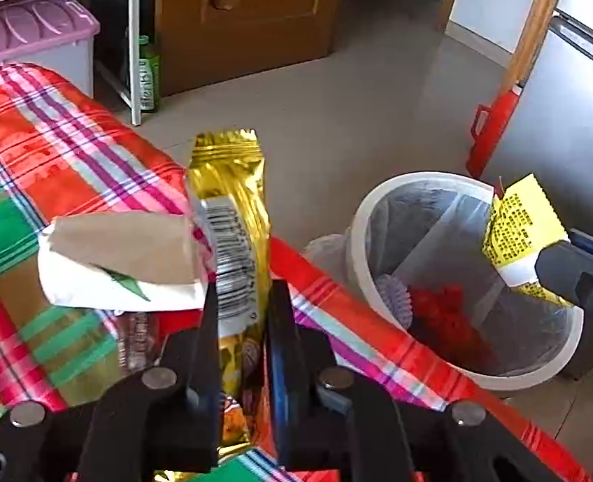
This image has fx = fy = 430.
Which one's nearer, point (548, 271) or point (199, 390)? Reply in plain English. Pretty sure it's point (199, 390).
Next, the distance between point (421, 444) and point (117, 315). Roughly is fine. Reply in plain English. Estimated: 18 centimeters.
Looking at this photo, what's the depth of point (117, 315)? Roughly is fine. Reply in plain English. Approximately 21 centimeters.
What's the camera depth reading for point (477, 26)? Roughly is fine. Reply in plain English. Roughly 215 centimeters from the viewpoint.
Checking: how far is point (217, 390) from my camera right now? Roughly is fine. Reply in plain English. It's roughly 8 centimeters from the lens.
How far does the camera sit from point (384, 253)? Roughly is fine. Reply in plain English. 47 centimeters or so.
Give me the range from the camera to point (421, 444). Roughly is fine. Reply in plain English. It's 7 centimeters away.
